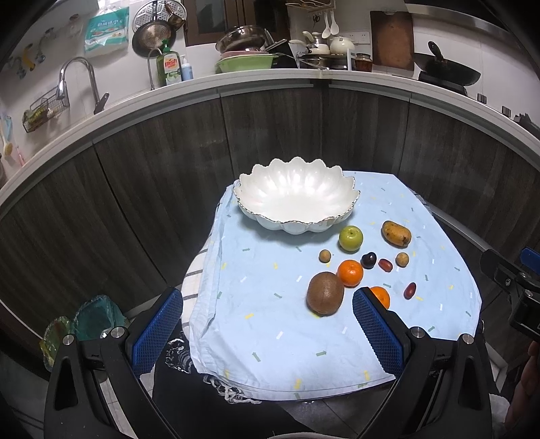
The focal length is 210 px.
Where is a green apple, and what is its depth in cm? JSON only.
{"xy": [351, 238], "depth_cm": 36.1}
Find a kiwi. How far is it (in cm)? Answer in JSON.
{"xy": [325, 293], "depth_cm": 27.2}
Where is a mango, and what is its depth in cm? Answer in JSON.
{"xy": [396, 232], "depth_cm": 36.2}
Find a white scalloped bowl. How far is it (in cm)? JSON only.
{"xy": [297, 199], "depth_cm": 51.9}
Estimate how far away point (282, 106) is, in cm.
65.2
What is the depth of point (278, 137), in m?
0.716
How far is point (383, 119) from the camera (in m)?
0.547
